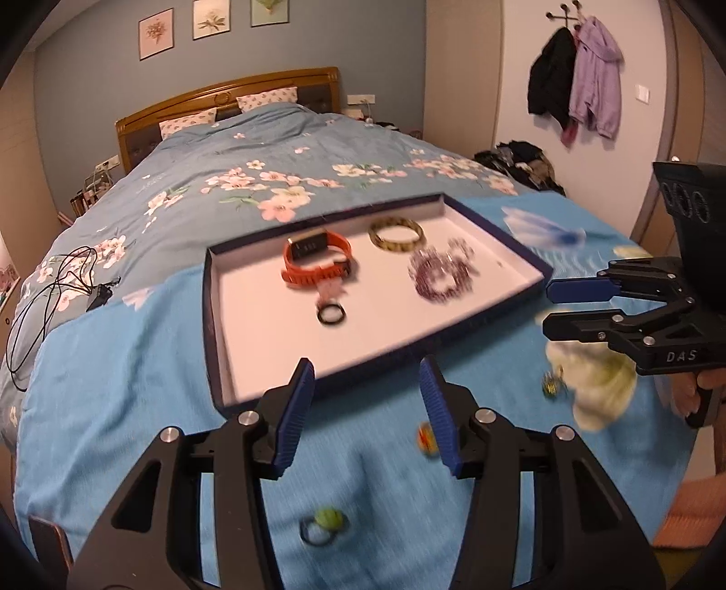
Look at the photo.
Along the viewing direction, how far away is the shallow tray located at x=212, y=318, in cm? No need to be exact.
~20 centimeters
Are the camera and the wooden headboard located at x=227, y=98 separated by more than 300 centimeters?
no
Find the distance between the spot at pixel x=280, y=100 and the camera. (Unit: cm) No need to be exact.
~153 centimeters
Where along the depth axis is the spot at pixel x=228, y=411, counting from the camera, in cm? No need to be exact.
~13 centimeters
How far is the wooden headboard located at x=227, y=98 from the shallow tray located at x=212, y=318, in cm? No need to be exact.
~211 centimeters
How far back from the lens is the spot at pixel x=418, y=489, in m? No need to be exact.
~0.13 meters
